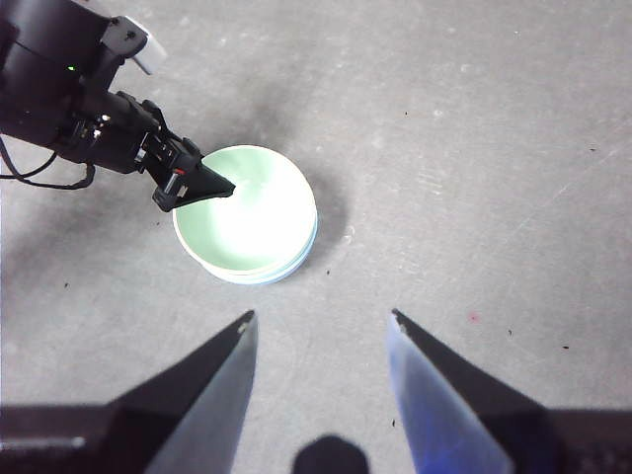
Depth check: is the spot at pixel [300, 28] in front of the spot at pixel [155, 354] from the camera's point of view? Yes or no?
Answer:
No.
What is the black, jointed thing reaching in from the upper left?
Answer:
Another robot arm's gripper
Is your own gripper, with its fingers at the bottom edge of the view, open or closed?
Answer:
My gripper is open.
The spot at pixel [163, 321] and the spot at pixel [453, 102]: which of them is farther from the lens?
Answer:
The spot at pixel [453, 102].
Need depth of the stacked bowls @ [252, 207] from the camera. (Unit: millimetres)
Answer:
Approx. 500 mm.
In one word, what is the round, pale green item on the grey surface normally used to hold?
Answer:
Food
